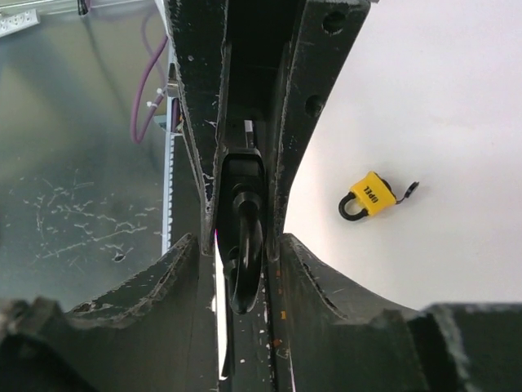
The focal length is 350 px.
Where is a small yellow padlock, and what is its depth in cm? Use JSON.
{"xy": [370, 192], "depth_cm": 42.9}
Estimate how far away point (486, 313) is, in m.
0.034
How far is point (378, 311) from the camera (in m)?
0.068
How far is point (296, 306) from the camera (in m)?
0.095
